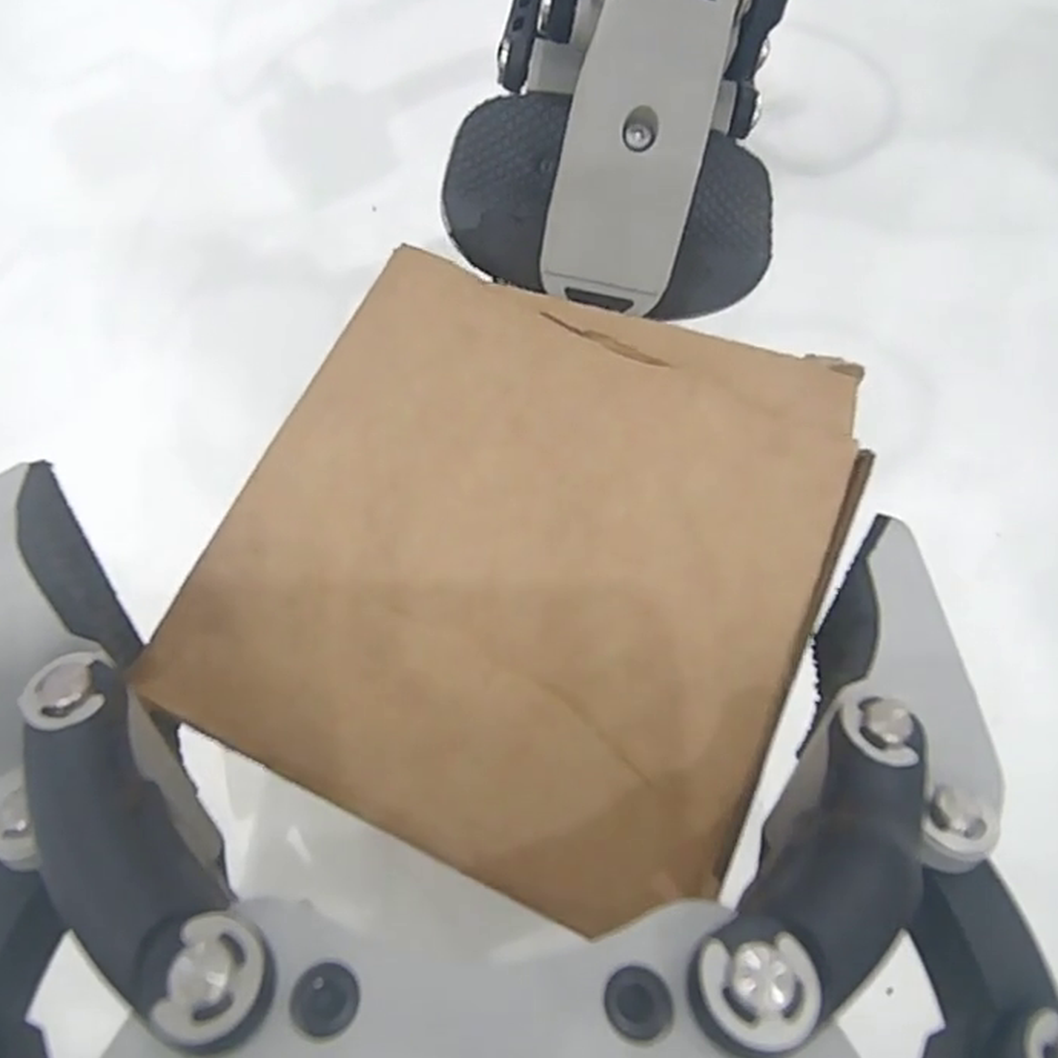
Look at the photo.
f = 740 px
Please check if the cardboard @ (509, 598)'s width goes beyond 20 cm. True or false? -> false
